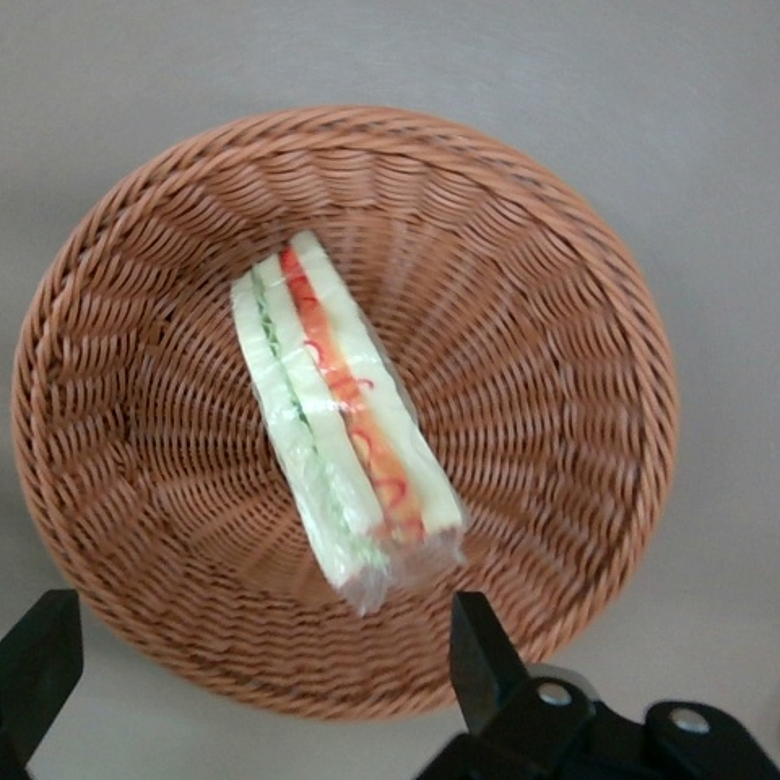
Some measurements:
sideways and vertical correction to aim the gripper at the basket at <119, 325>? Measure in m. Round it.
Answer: 0.08 m to the left, 0.06 m up
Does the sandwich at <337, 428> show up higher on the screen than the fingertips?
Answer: yes
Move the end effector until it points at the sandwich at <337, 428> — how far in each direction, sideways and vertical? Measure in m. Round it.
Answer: 0.02 m to the right, 0.03 m up
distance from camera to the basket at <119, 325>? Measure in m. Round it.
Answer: about 0.29 m
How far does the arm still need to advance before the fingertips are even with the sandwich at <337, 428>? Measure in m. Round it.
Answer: about 0.07 m
